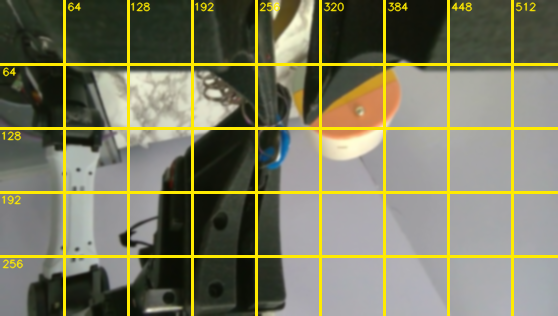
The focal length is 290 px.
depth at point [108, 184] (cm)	73.4
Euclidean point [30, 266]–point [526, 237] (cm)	105.7
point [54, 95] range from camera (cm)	45.8
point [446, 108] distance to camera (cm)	71.0
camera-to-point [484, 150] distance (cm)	64.9
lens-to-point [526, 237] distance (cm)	60.9
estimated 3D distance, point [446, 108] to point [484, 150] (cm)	13.3
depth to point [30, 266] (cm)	59.3
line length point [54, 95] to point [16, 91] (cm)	9.2
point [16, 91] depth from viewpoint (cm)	48.5
